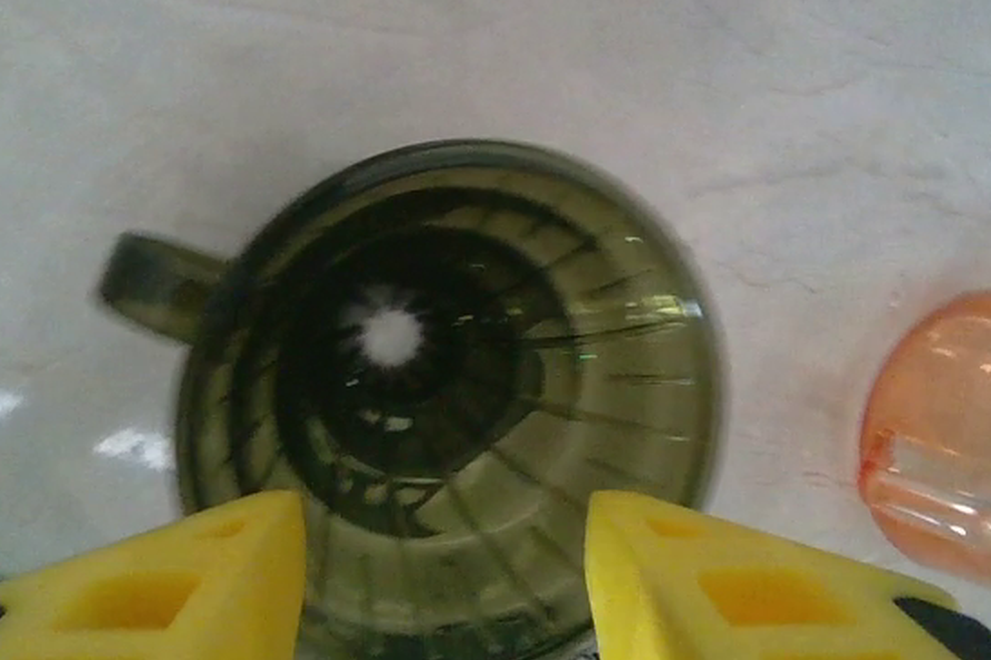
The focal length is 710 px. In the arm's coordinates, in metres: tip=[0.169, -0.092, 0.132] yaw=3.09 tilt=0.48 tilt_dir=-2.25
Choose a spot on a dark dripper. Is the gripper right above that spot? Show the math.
Dark dripper: pixel (450, 367)
Where the gripper would land: (331, 363)
Error right in the image ≈ 0.034 m
Error up in the image ≈ -0.003 m
Image right, in the arm's axes = (cos(yaw), sin(yaw)) = (cos(3.09), sin(3.09)) = (-0.999, 0.052)
Image up, in the arm's axes = (-sin(yaw), cos(yaw)) = (-0.052, -0.999)
Move = error right * image right + error up * image up = 0.034 * (-0.999, 0.052) + (-0.003) * (-0.052, -0.999) = (-0.034, 0.005) m
Goal = tip + move = (0.169, -0.092) + (-0.034, 0.005) = (0.135, -0.087) m
Length of the move = sqrt((-0.034)^2 + 0.005^2) = 0.034 m
Lined up (within 0.02 m)? 0.034 >= 0.02, so no
